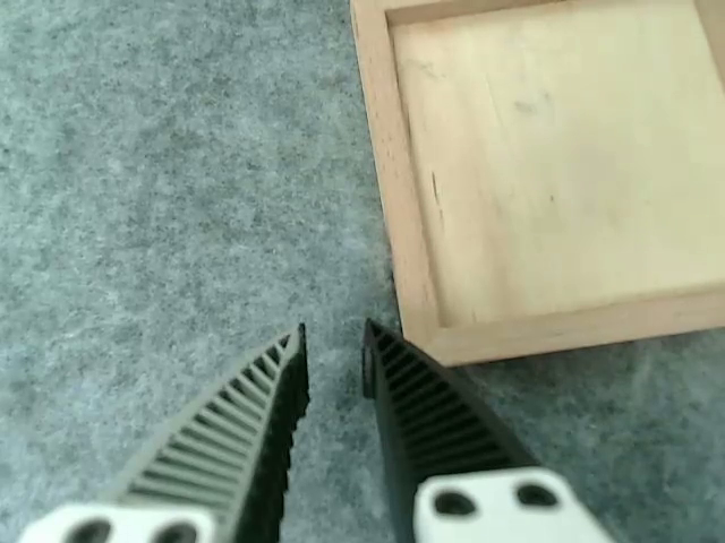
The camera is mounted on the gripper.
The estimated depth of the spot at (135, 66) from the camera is 7.1 inches.
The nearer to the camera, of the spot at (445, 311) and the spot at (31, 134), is the spot at (445, 311).
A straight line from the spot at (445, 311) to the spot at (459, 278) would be 0.4 inches long.
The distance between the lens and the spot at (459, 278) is 6.0 inches.
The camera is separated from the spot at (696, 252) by 5.9 inches.
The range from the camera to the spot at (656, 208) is 6.1 inches.
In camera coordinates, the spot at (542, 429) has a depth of 5.7 inches.
